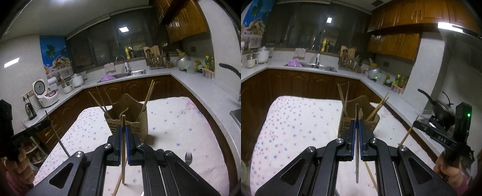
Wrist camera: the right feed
- How far into the scene is point (400, 65), counting from the camera?
A) 0.74 m
B) 1.41 m
C) 0.39 m
D) 2.68 m
- B
- What's the camera depth reading for point (295, 111)?
A) 0.41 m
B) 1.67 m
C) 0.83 m
- A
- Is point (329, 90) nearer than 2 m to the camera or not?
A) No
B) Yes
- B
- What is the direct line distance between point (324, 92) and point (345, 79)?
A) 0.70 m
B) 0.36 m
- B
- Figure out whether point (345, 79) or point (375, 88) is nearer the camera.
A) point (375, 88)
B) point (345, 79)
- A
